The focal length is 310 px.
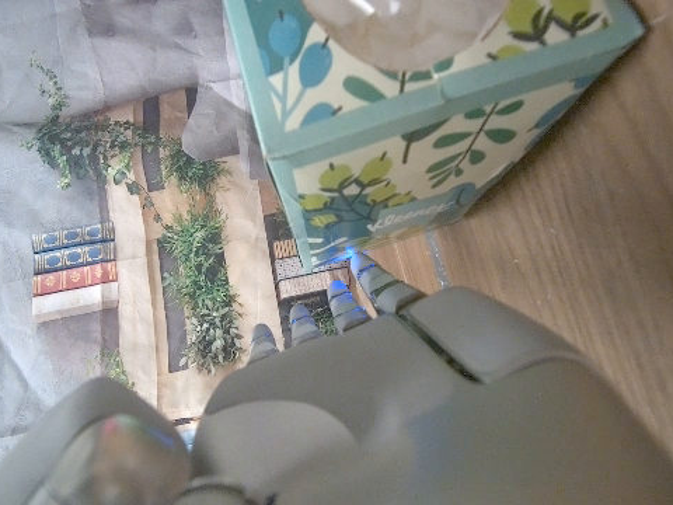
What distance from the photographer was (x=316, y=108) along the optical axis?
0.09 metres

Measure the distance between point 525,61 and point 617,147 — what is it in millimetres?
48

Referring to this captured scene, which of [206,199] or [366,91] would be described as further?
[206,199]

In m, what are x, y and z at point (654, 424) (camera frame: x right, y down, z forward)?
(0.118, 0.060, 0.131)

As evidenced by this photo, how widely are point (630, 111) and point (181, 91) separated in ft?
2.13

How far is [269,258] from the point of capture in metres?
0.51

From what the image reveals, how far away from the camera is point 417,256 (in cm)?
32.1

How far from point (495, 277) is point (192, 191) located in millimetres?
471

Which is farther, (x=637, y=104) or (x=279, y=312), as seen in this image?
(x=279, y=312)

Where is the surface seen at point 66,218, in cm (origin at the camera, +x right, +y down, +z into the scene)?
(-46.7, -5.5, 48.9)

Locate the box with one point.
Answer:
(421, 114)

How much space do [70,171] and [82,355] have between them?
0.29 m

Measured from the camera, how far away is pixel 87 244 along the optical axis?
1.590ft

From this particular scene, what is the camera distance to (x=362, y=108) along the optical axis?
9.5 cm

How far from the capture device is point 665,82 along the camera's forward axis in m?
0.10

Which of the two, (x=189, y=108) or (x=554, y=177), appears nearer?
(x=554, y=177)

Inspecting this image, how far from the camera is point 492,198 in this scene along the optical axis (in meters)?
0.19

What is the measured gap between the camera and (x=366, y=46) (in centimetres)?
9.4
